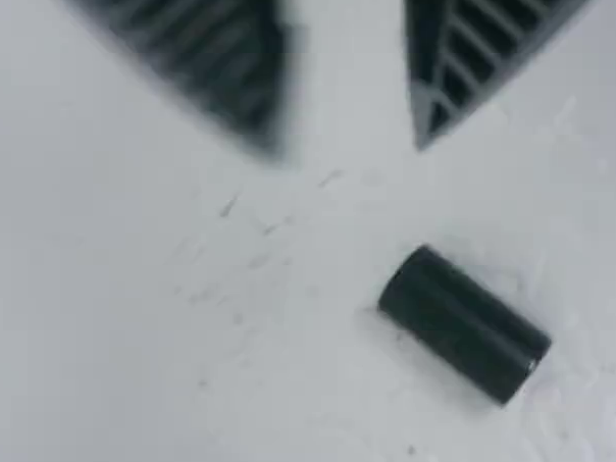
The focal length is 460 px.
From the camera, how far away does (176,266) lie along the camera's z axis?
212 mm

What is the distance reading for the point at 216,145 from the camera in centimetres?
22.1

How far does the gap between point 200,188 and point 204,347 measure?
0.073 metres

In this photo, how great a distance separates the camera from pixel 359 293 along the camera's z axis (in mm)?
220

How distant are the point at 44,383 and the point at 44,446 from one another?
0.085 ft

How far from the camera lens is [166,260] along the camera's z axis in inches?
8.34

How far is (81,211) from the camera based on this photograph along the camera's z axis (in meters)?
0.210

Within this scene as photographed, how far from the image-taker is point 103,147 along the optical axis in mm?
215

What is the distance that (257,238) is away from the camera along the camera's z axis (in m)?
0.218

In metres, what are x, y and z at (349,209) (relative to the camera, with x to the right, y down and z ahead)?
(0.020, -0.010, 0.224)

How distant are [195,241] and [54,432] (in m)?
0.100

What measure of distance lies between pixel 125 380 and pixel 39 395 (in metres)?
0.036

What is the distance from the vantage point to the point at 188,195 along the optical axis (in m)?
0.217

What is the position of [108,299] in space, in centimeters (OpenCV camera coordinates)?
(-8.9, 3.0, 20.7)

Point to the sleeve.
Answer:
(463, 324)
